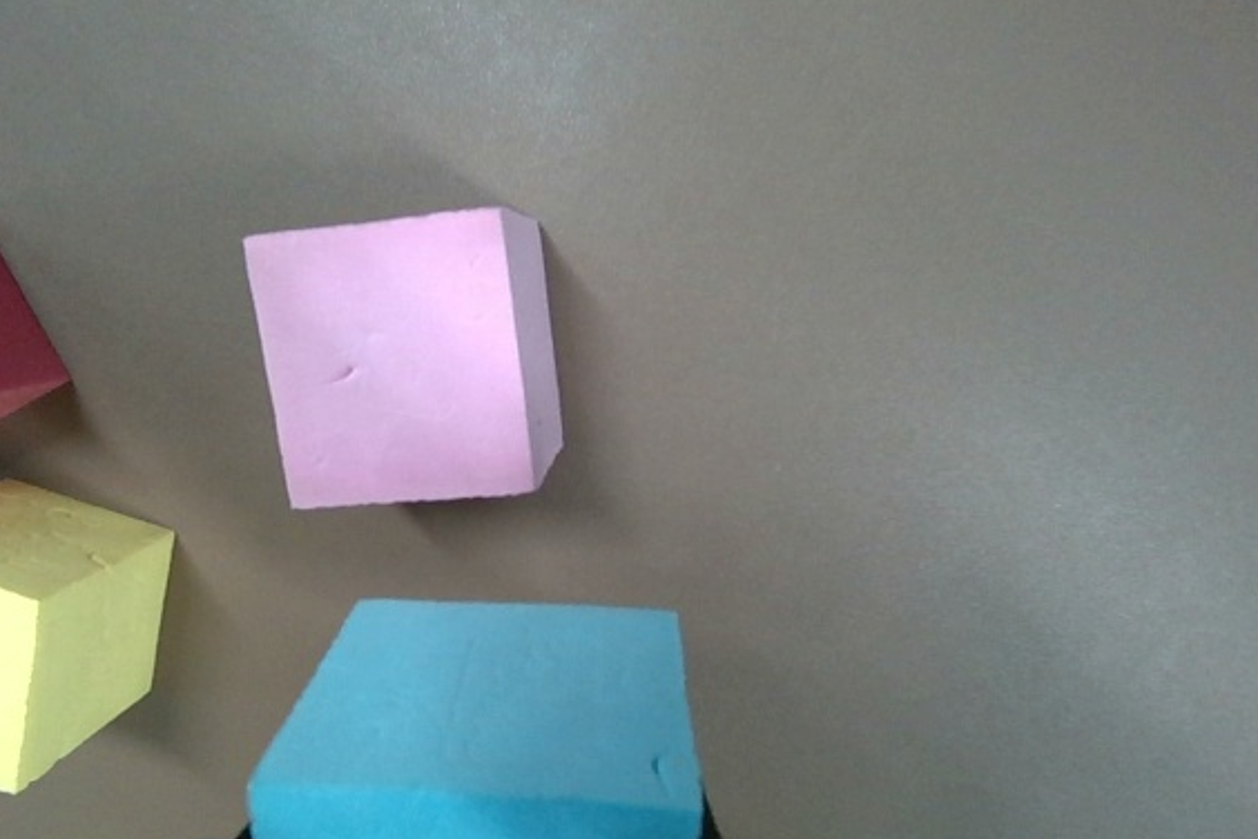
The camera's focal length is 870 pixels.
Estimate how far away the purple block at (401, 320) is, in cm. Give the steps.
Real size ≈ 6.1 cm
Endpoints: (390, 221), (423, 498)
Size in the image = √((423 - 390)² + (498 - 221)²) = 279 px
Distance from the camera = focal length × real size / size in the image = 870 × 6.1 / 279 = 19.0 cm
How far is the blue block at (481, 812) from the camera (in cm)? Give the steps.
Real size ≈ 6.3 cm
Endpoints: (250, 812), (701, 812)
Size in the image = 701 - 250 = 451 px
Distance from the camera = focal length × real size / size in the image = 870 × 6.3 / 451 = 12.2 cm
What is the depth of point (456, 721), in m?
0.134
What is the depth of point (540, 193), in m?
0.238
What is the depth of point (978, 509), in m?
0.245
